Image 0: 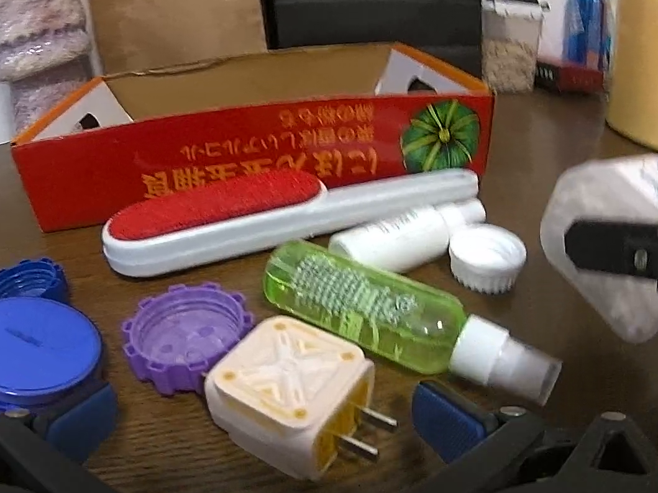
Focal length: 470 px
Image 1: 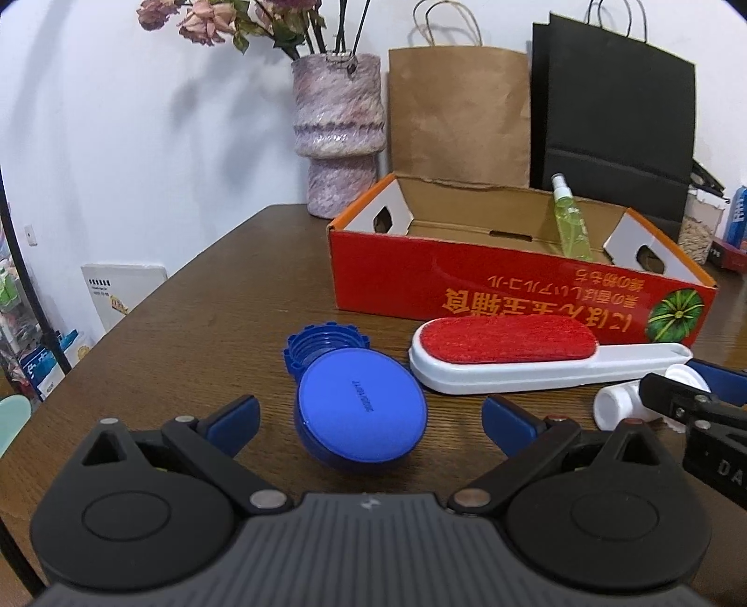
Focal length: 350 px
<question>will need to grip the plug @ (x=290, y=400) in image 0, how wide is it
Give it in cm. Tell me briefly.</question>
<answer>Around 5.2 cm across.</answer>
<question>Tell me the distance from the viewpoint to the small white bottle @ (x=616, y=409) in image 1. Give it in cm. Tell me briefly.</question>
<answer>15.4 cm, roughly.</answer>
